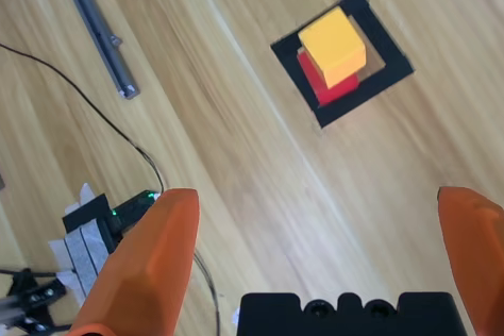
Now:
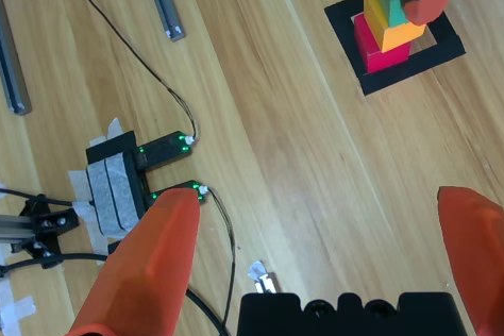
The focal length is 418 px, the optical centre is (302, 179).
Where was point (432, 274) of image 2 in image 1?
hidden
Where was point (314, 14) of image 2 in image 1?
[260, 52]
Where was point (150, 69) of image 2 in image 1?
[111, 130]
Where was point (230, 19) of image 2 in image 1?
[180, 69]
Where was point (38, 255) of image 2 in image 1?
[32, 330]
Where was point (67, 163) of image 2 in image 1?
[46, 234]
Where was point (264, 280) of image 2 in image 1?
hidden
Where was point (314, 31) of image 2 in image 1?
[263, 70]
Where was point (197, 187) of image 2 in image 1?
hidden
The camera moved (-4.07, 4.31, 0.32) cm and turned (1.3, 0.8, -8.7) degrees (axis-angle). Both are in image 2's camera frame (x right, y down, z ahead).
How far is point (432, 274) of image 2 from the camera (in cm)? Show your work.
Same point in image 1: hidden, so can't triangulate
Estimated depth ≈ 36.5 cm
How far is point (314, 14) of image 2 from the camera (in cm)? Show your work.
Same point in image 1: (260, 52)
Lens distortion: small
With the camera's turn undone = (260, 52) rotated by (-1.3, -0.8, 8.7) degrees = (273, 57)
Parallax in y = 57 - 14 = 43 px
Pixels from centre = 57 - 179 = -122 px
Depth = (focal length × move down - pixels from centre × move ahead) / parallax = (418 × 4.31 - (-122) × 0.32) / 43 = (1801.58 - (-39.04)) / 43 = 1840.62 / 43 = 42.8 cm
